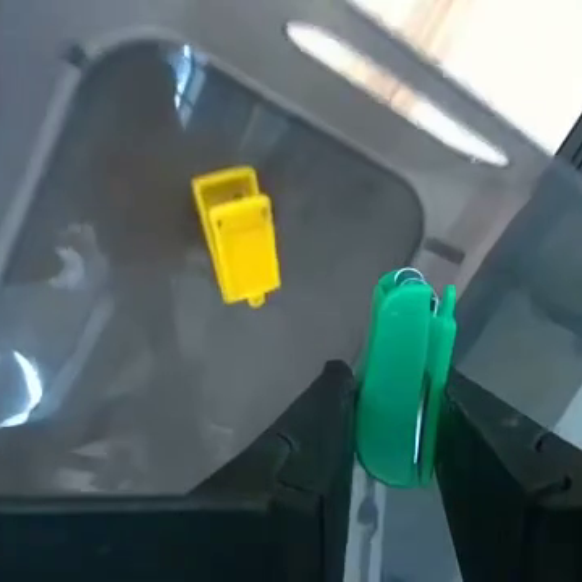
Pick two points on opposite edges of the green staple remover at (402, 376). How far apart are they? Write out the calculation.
True span ≈ 1.6 cm
Endpoints: (359, 370), (447, 384)
Span in the image = √((447 - 359)² + (384 - 370)²) = 89 px
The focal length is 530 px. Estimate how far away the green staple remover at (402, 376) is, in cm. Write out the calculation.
Depth = focal length × true span / span in the image = 530 × 1.6 / 89 = 9.5 cm
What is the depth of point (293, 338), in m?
0.20
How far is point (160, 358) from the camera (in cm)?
18.4
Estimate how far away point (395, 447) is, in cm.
9.4
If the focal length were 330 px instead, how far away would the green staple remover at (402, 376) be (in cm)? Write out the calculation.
Depth = focal length × true span / span in the image = 330 × 1.6 / 89 = 5.9 cm
